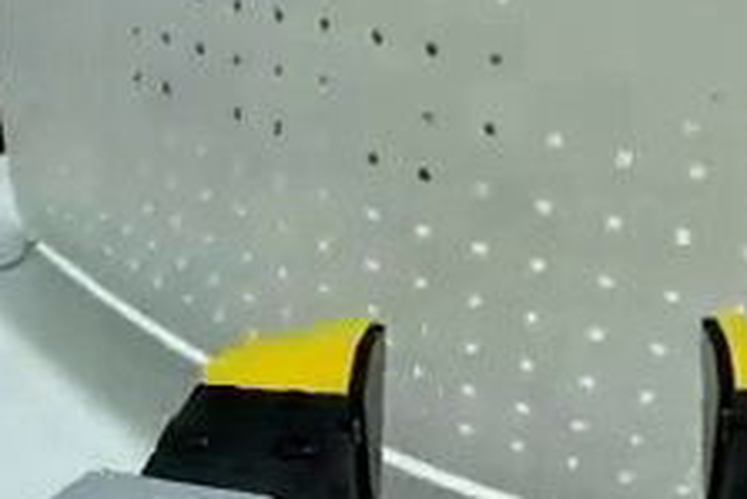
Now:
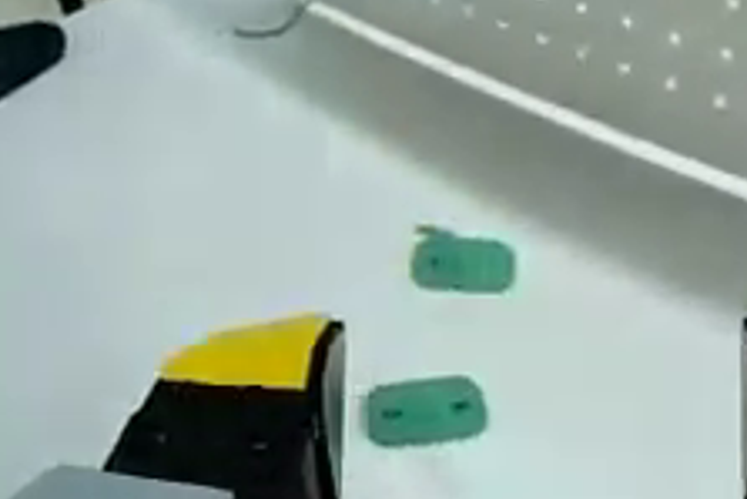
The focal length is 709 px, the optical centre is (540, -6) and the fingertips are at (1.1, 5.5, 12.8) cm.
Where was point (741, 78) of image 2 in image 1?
[438, 353]
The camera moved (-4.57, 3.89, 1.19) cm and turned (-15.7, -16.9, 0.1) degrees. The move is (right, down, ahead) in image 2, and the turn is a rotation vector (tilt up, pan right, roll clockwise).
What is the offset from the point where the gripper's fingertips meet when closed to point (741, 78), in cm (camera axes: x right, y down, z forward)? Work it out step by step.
Match in image 1: (438, 353)
Lens distortion: too large to triangulate
Estimated depth: about 30.9 cm
Right of the camera: about 9.1 cm
Down from the camera: about 3.8 cm
From the fingertips = (right, down, depth) - fingertips = (9.1, 3.8, 30.9) - (1.1, 5.5, 12.8) = (8.0, -1.7, 18.1) cm
Between the fingers? no
